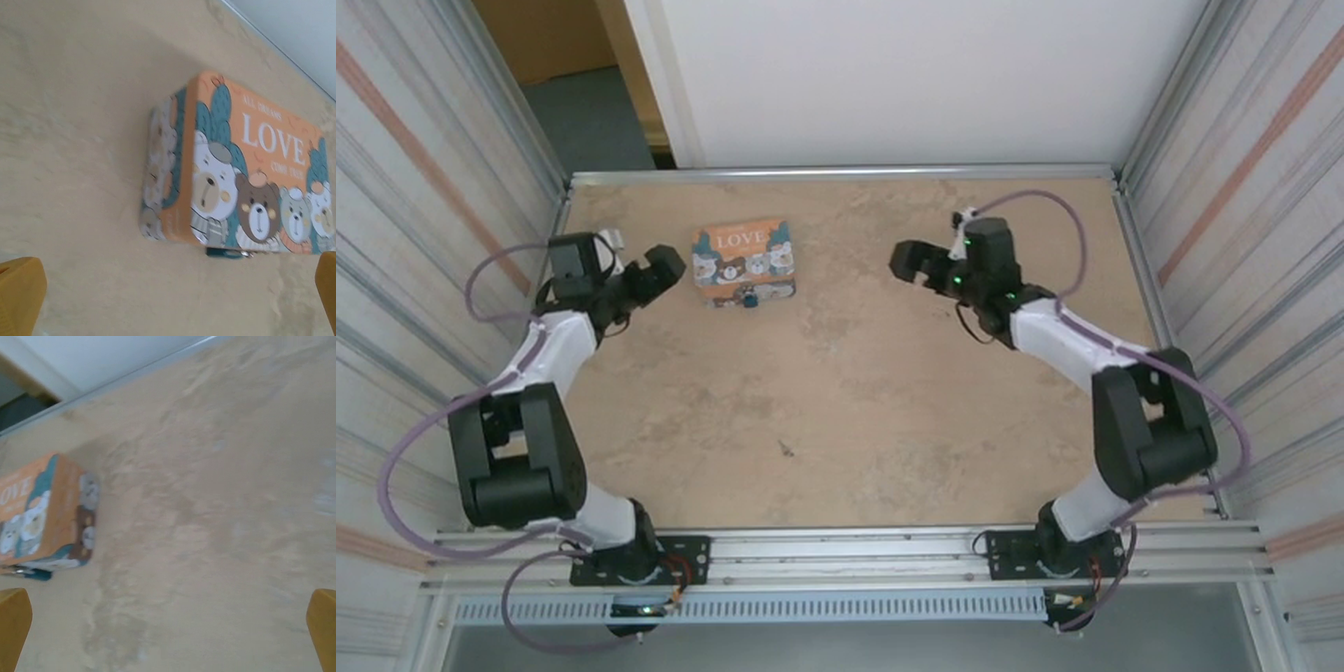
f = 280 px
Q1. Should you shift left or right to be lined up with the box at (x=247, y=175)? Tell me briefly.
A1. Right.

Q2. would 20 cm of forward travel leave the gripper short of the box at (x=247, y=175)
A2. nope

